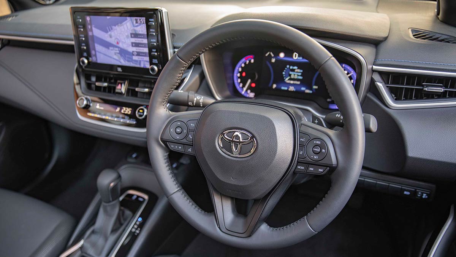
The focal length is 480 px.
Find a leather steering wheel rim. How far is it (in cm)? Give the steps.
Location: (338, 138)
Edges: (192, 40), (327, 222)
Span in the image = √((327 - 192)² + (222 - 40)²) = 227 px
Physical span ≈ 37.1 cm
Depth = focal length × physical span / span in the image = 480 × 37.1 / 227 = 78.4 cm
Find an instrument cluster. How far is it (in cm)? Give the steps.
Location: (278, 75)
Edges: (225, 67), (356, 85)
Span in the image = √((356 - 225)² + (85 - 67)²) = 132 px
Physical span ≈ 29.8 cm
Depth = focal length × physical span / span in the image = 480 × 29.8 / 132 = 108.4 cm
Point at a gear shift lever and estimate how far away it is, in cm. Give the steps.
Location: (109, 185)
Edges: (108, 168), (109, 202)
Span in the image = √((109 - 108)² + (202 - 168)²) = 34 px
Physical span ≈ 7.6 cm
Depth = focal length × physical span / span in the image = 480 × 7.6 / 34 = 107.3 cm
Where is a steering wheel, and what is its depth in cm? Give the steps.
Location: (256, 144)
Edges: (157, 80), (345, 202)
Span in the image = √((345 - 157)² + (202 - 80)²) = 224 px
Physical span ≈ 37.6 cm
Depth = focal length × physical span / span in the image = 480 × 37.6 / 224 = 80.6 cm
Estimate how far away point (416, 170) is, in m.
0.993
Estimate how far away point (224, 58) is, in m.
1.104
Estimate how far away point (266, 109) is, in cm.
81.0
